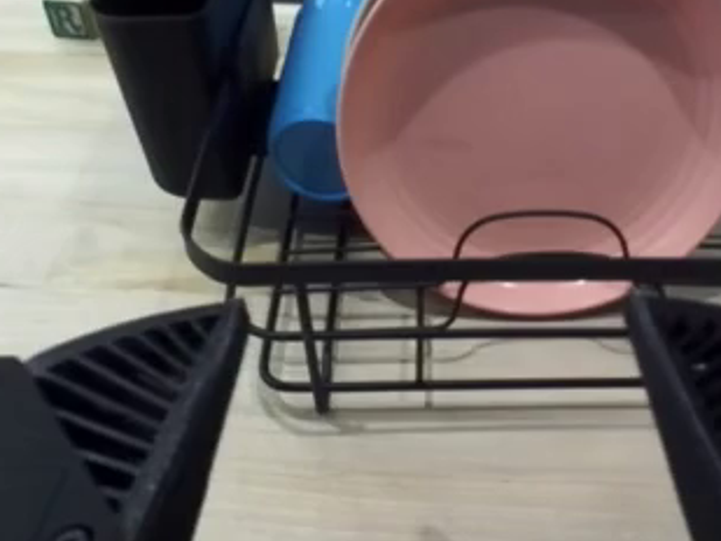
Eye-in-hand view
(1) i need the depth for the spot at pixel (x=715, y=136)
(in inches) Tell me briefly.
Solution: Estimated at 13.7 inches.
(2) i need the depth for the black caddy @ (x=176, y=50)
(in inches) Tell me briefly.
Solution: Estimated at 13.9 inches.
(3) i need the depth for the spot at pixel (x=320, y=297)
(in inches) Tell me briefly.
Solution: Estimated at 16.1 inches.
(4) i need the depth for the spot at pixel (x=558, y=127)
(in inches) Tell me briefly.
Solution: Estimated at 14.1 inches.
